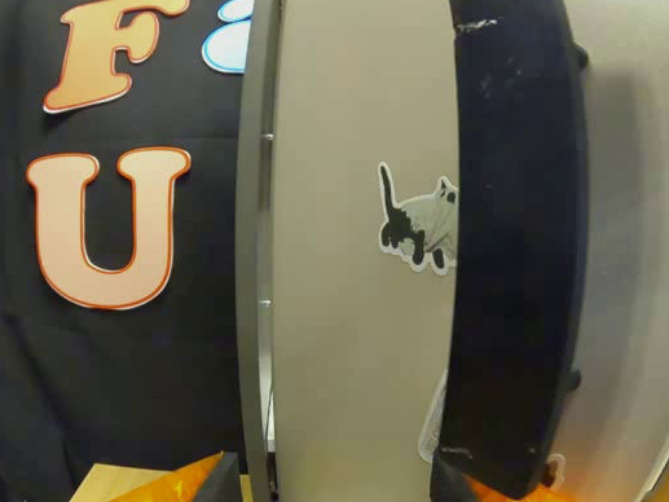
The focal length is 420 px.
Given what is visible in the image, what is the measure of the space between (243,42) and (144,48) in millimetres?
189

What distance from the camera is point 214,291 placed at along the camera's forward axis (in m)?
0.655

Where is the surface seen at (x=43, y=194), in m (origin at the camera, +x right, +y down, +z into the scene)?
(-0.508, -0.118, 0.589)

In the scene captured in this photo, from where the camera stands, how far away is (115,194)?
24.23 inches

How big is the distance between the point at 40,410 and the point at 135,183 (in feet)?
1.878

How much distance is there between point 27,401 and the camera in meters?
0.617

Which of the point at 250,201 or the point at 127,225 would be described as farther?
the point at 127,225

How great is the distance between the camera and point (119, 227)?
2.042 ft

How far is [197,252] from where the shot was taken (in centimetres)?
64.3

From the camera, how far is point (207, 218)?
640mm

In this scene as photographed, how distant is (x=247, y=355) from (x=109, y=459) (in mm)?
698

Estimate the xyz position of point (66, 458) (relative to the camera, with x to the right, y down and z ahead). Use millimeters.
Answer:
(-588, 505, 654)

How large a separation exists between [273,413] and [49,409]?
0.685 metres

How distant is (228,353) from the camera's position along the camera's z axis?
67.1cm

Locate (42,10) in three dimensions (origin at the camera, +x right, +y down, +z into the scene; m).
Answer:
(-0.620, -0.593, 0.567)

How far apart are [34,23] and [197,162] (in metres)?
0.565

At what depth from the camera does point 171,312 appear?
2.132 ft

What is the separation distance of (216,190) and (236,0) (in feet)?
1.503

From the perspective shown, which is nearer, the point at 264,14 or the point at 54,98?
the point at 264,14

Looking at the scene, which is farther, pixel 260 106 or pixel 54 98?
pixel 54 98

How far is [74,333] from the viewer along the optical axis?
630 mm
